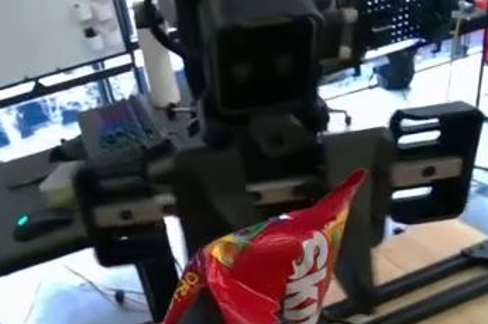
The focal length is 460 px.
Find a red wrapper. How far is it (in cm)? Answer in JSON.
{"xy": [264, 266], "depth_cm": 9.7}
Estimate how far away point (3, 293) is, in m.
2.547
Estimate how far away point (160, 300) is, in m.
1.120
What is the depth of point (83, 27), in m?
2.710
